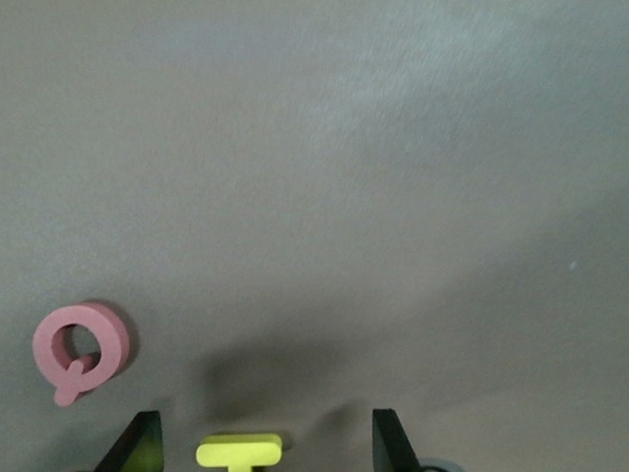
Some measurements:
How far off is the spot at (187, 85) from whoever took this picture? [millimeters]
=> It's 167 millimeters away.
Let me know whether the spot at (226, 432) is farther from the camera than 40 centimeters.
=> no
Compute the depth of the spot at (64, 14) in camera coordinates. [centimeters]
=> It's 16.5 centimeters away.
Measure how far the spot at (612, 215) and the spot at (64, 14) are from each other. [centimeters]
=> Roughly 21.4 centimeters in a straight line.
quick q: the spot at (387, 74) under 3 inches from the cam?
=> no
